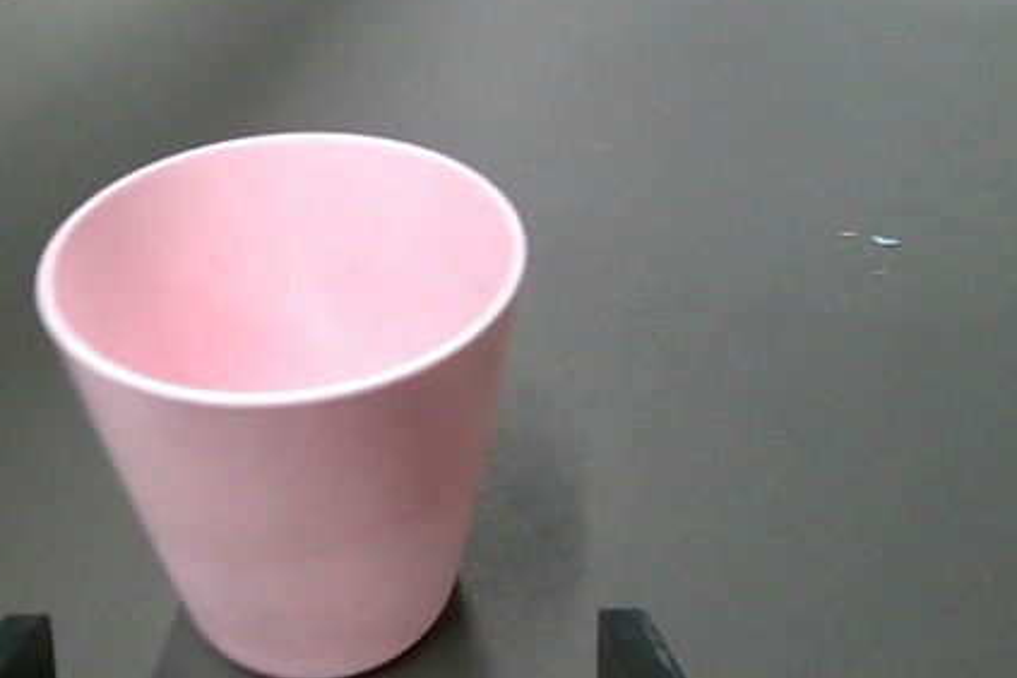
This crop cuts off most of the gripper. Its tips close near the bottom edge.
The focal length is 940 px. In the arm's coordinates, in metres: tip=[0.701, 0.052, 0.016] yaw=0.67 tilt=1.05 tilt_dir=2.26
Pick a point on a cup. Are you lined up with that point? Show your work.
Cup: pixel (277, 311)
Where the gripper would land if it went straight down: (331, 674)
Error right in the image: about -0.011 m
Error up in the image: about 0.061 m
Image right, in the arm's axes = (cos(yaw), sin(yaw)) = (cos(0.67), sin(0.67)) = (0.784, 0.621)
Image up, in the arm's axes = (-sin(yaw), cos(yaw)) = (-0.621, 0.784)
Move = error right * image right + error up * image up = -0.011 * (0.784, 0.621) + 0.061 * (-0.621, 0.784) = (-0.047, 0.041) m
Goal = tip + move = (0.701, 0.052) + (-0.047, 0.041) = (0.654, 0.093) m
Distance to move = sqrt((-0.047)^2 + 0.041^2) = 0.062 m
Lined up (within 0.02 m)? 0.062 >= 0.02, so no
